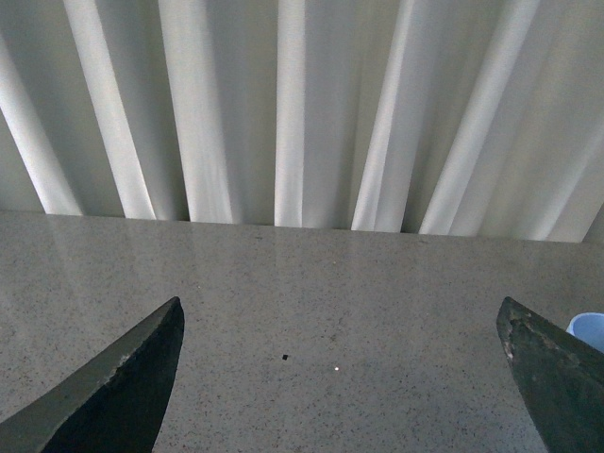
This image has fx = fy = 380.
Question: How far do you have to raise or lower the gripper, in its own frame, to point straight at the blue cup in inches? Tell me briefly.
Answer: About 7.3 in down.

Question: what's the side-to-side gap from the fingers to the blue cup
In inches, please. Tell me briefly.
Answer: Approximately 10.3 in right.

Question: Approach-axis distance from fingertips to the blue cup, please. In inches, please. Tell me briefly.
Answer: That'd be 7.2 in.

